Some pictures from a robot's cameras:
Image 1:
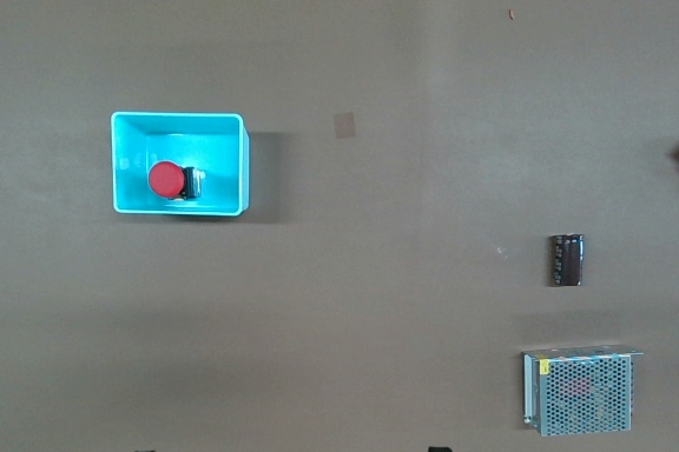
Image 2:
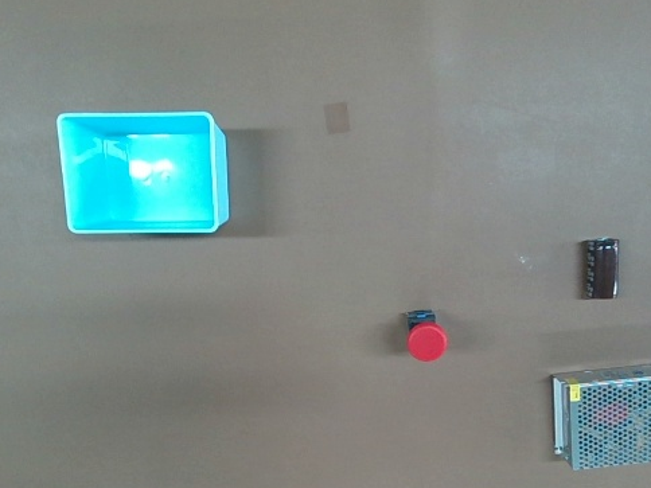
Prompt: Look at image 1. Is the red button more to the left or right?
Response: left

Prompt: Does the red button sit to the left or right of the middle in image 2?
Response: right

